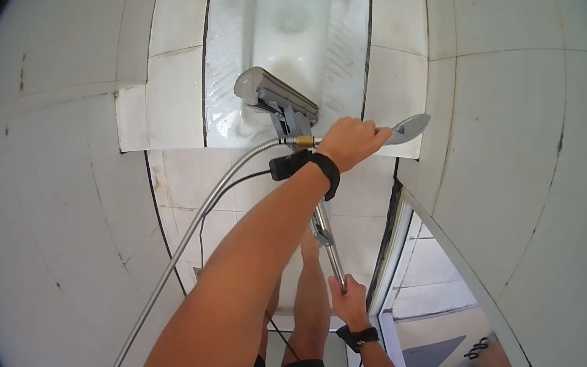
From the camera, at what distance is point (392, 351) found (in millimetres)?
753

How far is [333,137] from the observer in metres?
0.332

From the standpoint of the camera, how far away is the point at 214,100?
0.573 metres

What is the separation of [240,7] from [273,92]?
1.123ft

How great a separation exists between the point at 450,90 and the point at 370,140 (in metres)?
0.288

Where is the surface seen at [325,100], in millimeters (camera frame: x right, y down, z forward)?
(80, -212, 561)

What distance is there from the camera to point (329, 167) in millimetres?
305

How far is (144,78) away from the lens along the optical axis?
53.4 centimetres

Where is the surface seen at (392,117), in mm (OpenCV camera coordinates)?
(257, -174, 554)

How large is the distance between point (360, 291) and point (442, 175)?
32.3cm

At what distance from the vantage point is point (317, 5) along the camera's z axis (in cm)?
62.0

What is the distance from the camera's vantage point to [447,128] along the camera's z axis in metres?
0.435

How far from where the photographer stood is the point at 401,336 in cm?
107.6

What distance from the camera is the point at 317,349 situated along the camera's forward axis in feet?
1.438

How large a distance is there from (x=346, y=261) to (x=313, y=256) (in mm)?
272

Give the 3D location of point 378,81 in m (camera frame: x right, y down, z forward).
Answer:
(0.214, -0.264, 0.527)

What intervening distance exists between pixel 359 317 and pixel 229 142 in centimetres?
53.8

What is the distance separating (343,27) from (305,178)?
1.490ft
